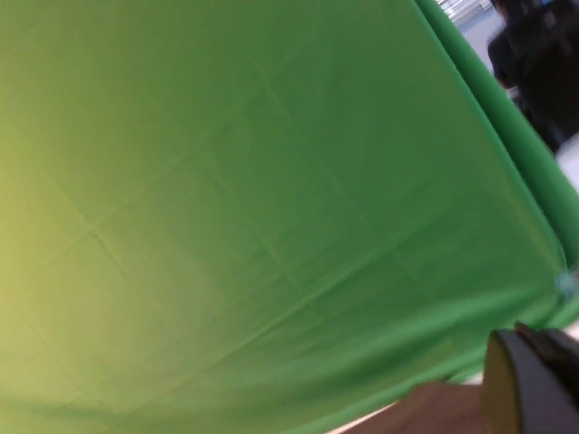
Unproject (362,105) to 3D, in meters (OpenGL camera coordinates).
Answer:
(0.084, 0.129, -0.627)

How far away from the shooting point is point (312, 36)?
0.605 meters

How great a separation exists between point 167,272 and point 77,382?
23.5cm

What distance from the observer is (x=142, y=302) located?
764mm

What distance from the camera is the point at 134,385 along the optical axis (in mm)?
807

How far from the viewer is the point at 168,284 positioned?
29.48 inches

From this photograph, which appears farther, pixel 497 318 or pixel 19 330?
pixel 19 330

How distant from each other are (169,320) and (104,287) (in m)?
0.096

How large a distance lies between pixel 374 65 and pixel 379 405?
44.4 cm

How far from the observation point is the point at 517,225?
64.2 centimetres

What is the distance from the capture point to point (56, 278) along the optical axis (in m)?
0.752

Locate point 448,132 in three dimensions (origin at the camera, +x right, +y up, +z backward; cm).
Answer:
(18.2, 9.7, -61.8)

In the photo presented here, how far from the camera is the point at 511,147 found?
25.24 inches

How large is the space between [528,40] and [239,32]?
66.89 inches

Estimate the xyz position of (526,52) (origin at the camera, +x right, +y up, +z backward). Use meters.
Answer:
(0.866, 0.603, -1.965)

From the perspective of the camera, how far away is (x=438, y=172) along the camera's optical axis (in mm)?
638

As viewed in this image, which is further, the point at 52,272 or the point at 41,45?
the point at 52,272

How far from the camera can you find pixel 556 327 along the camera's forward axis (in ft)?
2.141

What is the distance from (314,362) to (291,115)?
1.111 feet

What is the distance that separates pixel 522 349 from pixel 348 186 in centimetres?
57.3
